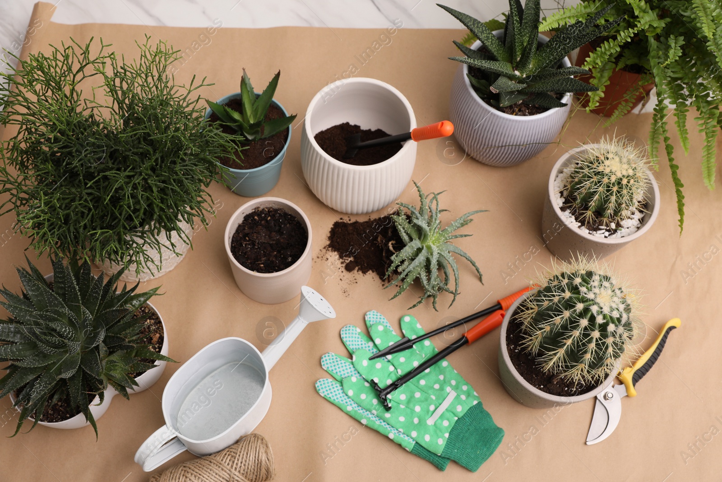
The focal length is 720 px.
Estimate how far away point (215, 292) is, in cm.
84.7
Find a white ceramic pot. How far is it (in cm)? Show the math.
Location: (110, 390)
Endpoints: (50, 427), (168, 344)
Apparent size = sqrt((168 - 50)^2 + (427 - 344)^2) = 144 px
Physical size ≈ 15.1 cm
Depth = focal length * physical size / apparent size = 720 * 15.1 / 144 = 75.5 cm
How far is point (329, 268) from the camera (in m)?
0.866
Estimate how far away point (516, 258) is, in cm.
88.2
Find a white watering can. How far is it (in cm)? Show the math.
Location: (223, 391)
Endpoints: (142, 465), (323, 297)
Apparent size = sqrt((323 - 142)^2 + (465 - 297)^2) = 247 px
Physical size ≈ 25.3 cm
Depth = focal length * physical size / apparent size = 720 * 25.3 / 247 = 73.7 cm
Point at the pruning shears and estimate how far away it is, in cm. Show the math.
Location: (625, 389)
Endpoints: (586, 442), (676, 318)
Apparent size = sqrt((676 - 586)^2 + (442 - 318)^2) = 153 px
Physical size ≈ 17.1 cm
Depth = focal length * physical size / apparent size = 720 * 17.1 / 153 = 80.5 cm
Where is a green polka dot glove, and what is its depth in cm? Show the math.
Location: (419, 398)
Endpoints: (341, 334), (492, 453)
Apparent size = sqrt((492 - 341)^2 + (453 - 334)^2) = 192 px
Physical size ≈ 21.2 cm
Depth = focal length * physical size / apparent size = 720 * 21.2 / 192 = 79.5 cm
